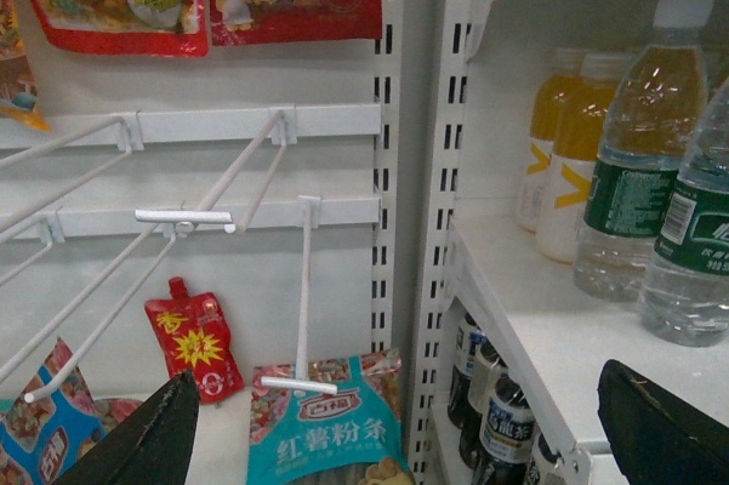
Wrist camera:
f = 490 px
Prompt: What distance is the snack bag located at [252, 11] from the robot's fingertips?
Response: 413mm.

